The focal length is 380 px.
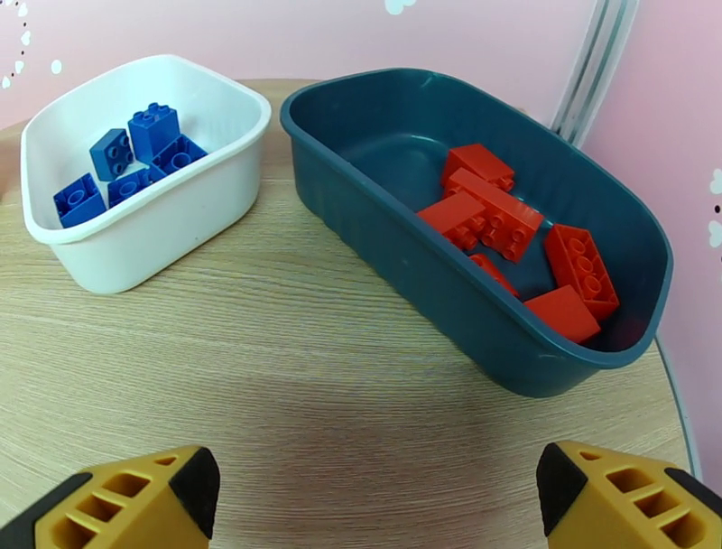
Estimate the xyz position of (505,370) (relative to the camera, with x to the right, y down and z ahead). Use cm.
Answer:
(6.2, 3.9, 16.6)

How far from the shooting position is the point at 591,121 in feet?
1.256

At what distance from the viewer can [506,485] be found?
15.0 centimetres

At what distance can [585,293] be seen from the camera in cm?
19.9

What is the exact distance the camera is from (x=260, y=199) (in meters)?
0.244

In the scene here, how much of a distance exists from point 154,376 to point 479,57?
0.432m

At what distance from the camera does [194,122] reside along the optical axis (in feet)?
0.889

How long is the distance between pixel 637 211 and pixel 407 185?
16.6 centimetres

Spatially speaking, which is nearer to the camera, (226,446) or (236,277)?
(226,446)

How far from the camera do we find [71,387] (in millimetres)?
144

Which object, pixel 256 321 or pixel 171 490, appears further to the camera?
pixel 256 321

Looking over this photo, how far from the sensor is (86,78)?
31.3cm

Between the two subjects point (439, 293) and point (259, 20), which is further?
point (259, 20)

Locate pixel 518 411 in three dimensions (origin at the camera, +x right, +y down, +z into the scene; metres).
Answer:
(0.074, 0.064, 0.175)

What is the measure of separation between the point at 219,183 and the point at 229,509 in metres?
0.157

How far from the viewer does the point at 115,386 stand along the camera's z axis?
0.152 m

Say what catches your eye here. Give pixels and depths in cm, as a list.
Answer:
- teal bin [406, 254]: 17.0 cm
- white bin [161, 227]: 16.8 cm

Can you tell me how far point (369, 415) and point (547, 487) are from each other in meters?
0.096
